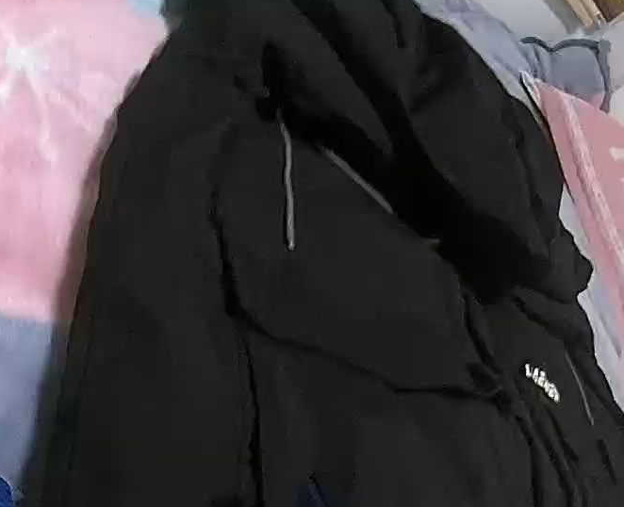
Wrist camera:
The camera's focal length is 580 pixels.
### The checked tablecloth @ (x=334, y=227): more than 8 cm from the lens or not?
I can't spot any checked tablecloth.

### Which is the closer of the two, point (x=217, y=113) or the white lettering? Reply in plain English.
Point (x=217, y=113), by the look of it.

### How far back from point (x=404, y=384) is point (x=504, y=441) along the optical axis? Reply in plain English.
Depth difference is 4 cm.

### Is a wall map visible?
no

### Depth reading at point (x=408, y=253)? Reply in plain English.
Looks like 28 cm.

